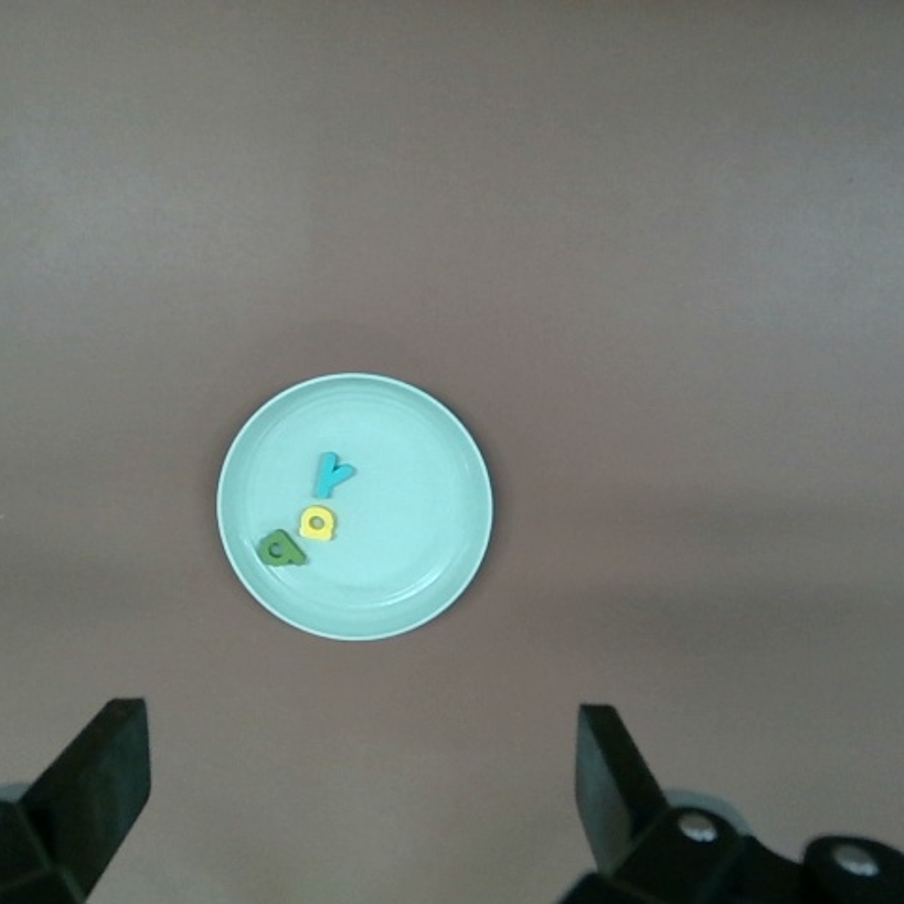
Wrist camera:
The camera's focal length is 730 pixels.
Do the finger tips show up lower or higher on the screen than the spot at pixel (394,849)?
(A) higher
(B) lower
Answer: A
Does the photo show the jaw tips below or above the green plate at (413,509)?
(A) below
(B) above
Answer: A
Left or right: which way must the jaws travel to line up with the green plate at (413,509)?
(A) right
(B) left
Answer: A
